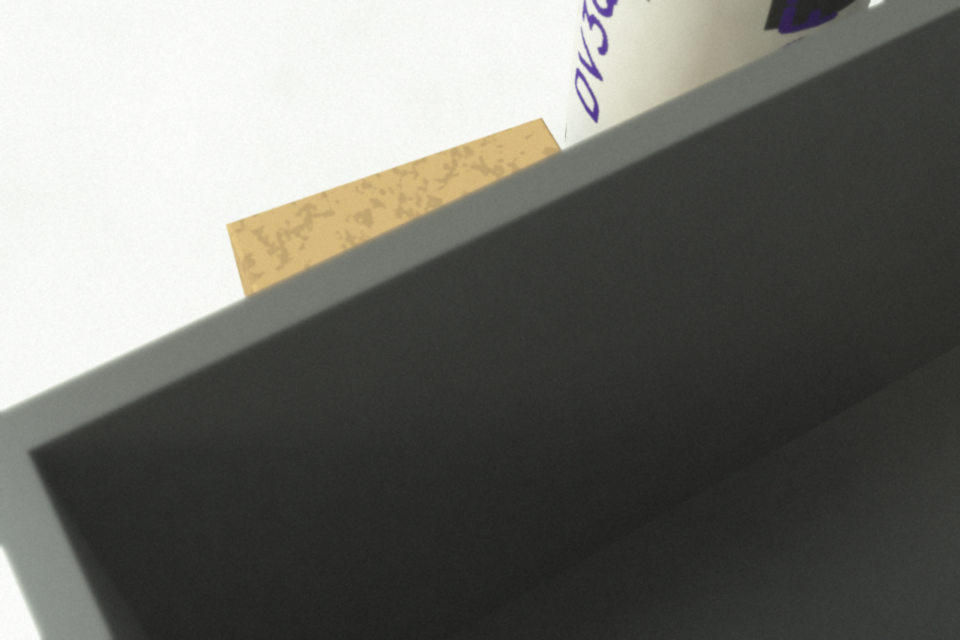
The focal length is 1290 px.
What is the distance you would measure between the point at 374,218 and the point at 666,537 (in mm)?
80

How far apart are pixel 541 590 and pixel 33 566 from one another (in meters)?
0.133

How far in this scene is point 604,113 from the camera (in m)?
0.247

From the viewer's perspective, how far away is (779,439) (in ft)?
0.784

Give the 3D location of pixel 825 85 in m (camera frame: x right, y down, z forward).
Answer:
(0.038, -0.025, 0.140)

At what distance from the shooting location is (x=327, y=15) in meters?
0.305

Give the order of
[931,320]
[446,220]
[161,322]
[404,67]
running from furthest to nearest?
[404,67] → [161,322] → [931,320] → [446,220]

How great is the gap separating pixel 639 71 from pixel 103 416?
142 mm

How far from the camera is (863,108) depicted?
0.489 ft

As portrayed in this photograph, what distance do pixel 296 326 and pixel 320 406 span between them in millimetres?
17

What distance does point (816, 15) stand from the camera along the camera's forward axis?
21.4 centimetres

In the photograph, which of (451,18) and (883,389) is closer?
(883,389)

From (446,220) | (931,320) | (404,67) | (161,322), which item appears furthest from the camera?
(404,67)

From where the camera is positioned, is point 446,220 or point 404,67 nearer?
point 446,220

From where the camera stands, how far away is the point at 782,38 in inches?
8.51

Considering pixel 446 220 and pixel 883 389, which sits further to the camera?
pixel 883 389

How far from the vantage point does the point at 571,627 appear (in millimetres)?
225

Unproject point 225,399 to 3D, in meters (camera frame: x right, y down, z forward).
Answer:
(-0.024, 0.008, 0.123)

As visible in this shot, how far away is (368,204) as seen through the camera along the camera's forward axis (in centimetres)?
24.4

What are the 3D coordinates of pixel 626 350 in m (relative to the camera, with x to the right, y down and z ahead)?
(0.019, 0.004, 0.167)

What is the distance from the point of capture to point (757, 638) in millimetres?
224

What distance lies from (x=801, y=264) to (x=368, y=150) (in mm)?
131

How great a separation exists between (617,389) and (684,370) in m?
0.013
